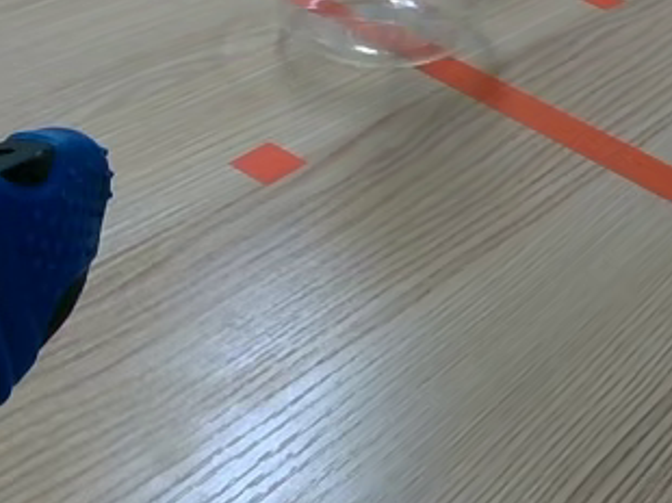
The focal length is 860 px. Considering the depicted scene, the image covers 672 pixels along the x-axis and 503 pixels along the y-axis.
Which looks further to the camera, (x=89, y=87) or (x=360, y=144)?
(x=89, y=87)

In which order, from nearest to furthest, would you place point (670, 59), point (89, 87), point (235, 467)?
point (235, 467) < point (89, 87) < point (670, 59)

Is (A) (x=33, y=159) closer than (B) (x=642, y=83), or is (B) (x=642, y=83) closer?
(A) (x=33, y=159)

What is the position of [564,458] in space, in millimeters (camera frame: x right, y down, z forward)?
(57, 51, 215)

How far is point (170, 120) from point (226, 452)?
15.3cm

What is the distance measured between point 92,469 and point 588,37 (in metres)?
0.290

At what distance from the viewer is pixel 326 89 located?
0.345 metres

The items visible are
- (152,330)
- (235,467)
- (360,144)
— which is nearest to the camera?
(235,467)

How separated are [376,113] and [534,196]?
0.244ft

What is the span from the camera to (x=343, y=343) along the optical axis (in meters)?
0.243

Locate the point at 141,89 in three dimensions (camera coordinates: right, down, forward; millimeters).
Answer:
(-78, -65, 342)

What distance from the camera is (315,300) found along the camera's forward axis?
0.838 ft

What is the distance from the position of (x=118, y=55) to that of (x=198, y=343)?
0.172 m

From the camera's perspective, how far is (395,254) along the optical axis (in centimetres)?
27.1

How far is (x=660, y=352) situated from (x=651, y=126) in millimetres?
123

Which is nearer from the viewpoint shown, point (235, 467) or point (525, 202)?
point (235, 467)

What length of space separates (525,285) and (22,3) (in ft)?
0.912

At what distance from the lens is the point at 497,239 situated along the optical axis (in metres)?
0.277

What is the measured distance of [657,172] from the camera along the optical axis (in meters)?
0.307

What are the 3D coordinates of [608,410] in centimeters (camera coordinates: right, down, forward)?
(7.2, 4.2, 22.6)

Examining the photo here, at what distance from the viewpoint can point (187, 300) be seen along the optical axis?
0.835 ft

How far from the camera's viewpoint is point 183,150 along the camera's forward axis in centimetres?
31.1

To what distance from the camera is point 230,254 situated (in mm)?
270
